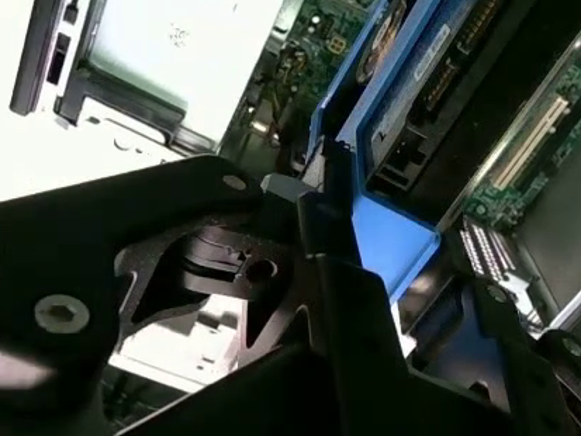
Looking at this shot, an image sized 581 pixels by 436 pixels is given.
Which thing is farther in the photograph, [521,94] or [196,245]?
[521,94]

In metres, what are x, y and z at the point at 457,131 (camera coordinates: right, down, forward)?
(0.043, -0.022, 0.140)

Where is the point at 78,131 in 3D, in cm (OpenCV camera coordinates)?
(-10.8, -4.4, 29.9)

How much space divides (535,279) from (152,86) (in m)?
0.289

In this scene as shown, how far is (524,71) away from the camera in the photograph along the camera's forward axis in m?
0.131

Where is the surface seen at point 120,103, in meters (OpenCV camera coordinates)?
(-0.085, -0.058, 0.294)

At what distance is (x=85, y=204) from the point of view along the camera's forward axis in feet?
0.287

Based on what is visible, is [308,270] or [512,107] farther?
[512,107]

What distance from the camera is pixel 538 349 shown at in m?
0.116

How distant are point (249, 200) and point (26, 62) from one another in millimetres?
228

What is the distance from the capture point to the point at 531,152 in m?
0.425

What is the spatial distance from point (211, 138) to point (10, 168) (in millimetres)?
285

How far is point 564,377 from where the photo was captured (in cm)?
10.9

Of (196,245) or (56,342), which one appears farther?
(196,245)

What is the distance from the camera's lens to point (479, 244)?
424mm

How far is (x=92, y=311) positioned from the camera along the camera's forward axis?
7.1 centimetres

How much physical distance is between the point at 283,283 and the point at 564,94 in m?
0.385

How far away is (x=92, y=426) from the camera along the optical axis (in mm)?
69

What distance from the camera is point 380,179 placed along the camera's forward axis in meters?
0.147

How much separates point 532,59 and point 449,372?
77 mm

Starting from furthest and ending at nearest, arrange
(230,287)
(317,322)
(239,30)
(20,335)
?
(239,30) > (230,287) > (317,322) > (20,335)

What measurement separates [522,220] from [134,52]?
0.336 metres

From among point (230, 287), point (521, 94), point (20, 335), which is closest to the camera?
point (20, 335)
